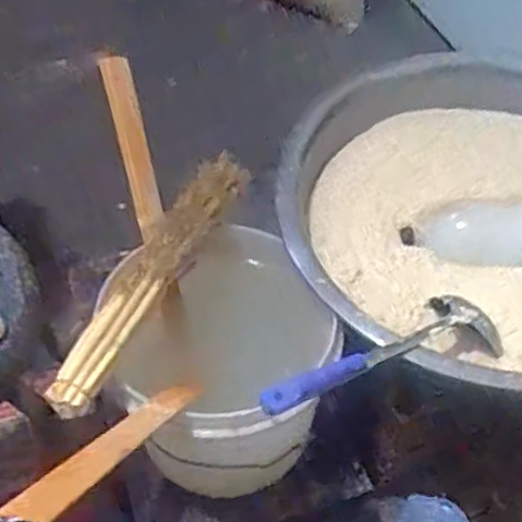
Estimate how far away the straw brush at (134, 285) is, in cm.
73.9
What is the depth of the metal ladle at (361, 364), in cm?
69.7
